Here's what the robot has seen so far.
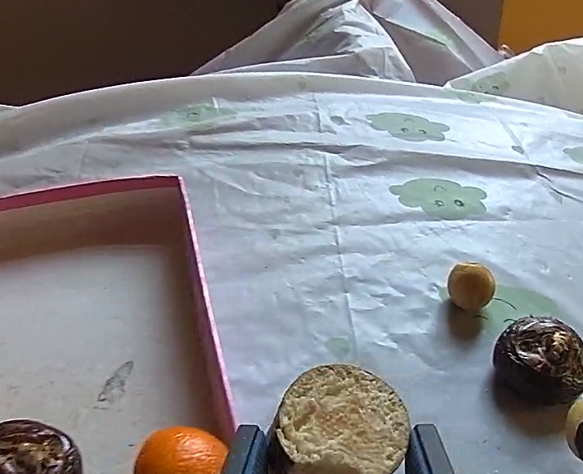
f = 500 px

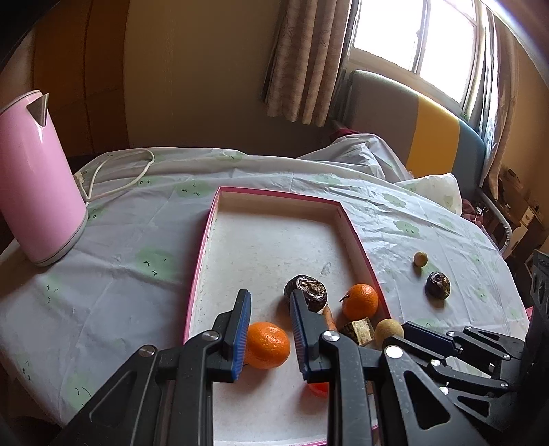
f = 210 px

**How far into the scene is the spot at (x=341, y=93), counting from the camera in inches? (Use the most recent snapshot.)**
Approx. 35 in.

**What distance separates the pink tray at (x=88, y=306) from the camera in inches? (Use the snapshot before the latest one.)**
Approx. 9 in.

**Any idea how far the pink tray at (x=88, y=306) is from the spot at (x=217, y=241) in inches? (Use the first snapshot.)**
Approx. 3 in.

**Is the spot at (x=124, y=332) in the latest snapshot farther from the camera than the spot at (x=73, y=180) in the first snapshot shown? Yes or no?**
No.

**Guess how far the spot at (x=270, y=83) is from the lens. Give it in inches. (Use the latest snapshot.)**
Approx. 33 in.

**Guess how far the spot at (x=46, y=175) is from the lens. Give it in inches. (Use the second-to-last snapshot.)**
Approx. 12 in.

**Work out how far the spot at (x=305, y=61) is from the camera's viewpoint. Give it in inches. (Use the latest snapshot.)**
Approx. 27 in.

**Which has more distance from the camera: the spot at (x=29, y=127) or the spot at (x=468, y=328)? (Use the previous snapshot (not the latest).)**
The spot at (x=29, y=127).

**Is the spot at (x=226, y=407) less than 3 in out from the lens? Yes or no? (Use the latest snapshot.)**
No.

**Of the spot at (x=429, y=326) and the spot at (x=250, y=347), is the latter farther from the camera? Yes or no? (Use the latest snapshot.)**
No.

